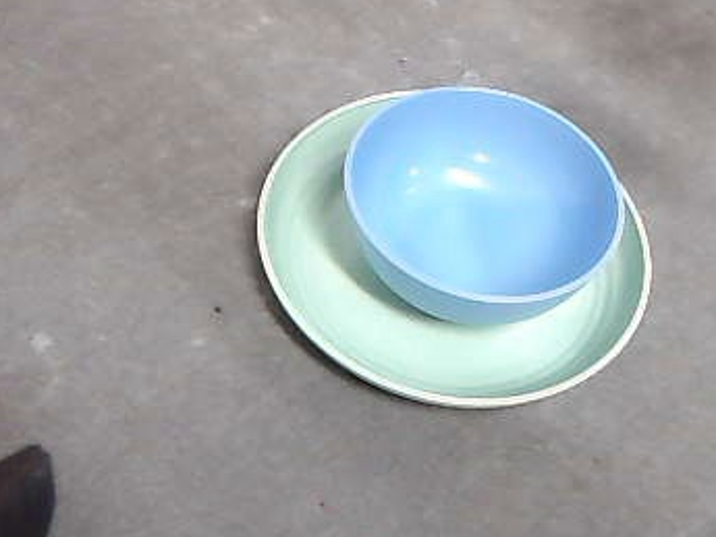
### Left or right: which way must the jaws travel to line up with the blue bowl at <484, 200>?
Right.

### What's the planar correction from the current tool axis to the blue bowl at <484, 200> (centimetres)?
Right by 4.1 centimetres, down by 8.5 centimetres.

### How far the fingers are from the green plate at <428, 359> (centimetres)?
Roughly 32.3 centimetres.

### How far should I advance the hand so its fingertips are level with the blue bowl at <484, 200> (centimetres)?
Roughly 37.8 centimetres.

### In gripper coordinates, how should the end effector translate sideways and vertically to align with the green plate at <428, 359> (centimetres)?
Right by 1.0 centimetres, down by 13.7 centimetres.

